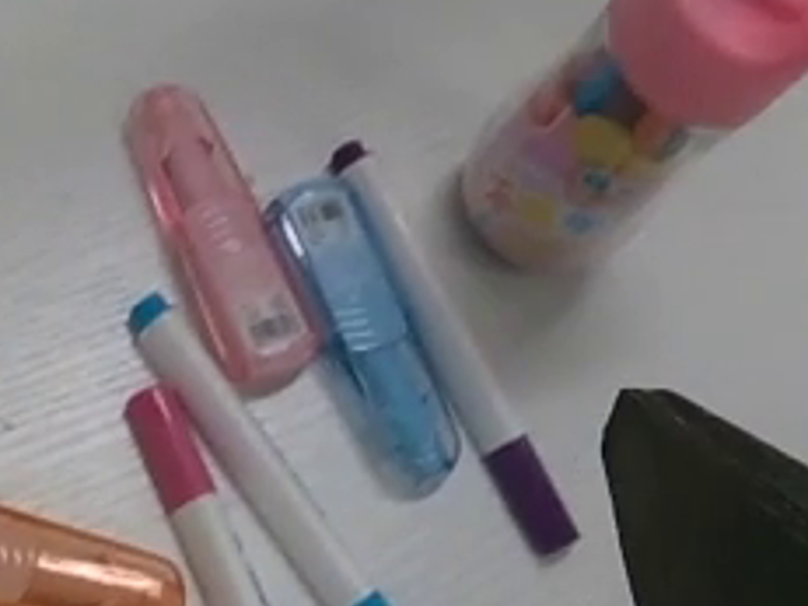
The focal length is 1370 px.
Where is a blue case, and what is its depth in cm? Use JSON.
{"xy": [376, 324], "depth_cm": 35.3}
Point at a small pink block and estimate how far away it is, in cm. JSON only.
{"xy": [225, 229], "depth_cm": 35.6}
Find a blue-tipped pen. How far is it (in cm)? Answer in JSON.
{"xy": [292, 509], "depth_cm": 33.6}
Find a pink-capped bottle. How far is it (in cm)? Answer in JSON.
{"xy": [662, 92], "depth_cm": 29.4}
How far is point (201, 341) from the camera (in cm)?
35.4
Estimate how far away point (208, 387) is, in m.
0.34
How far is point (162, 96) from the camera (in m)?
0.37
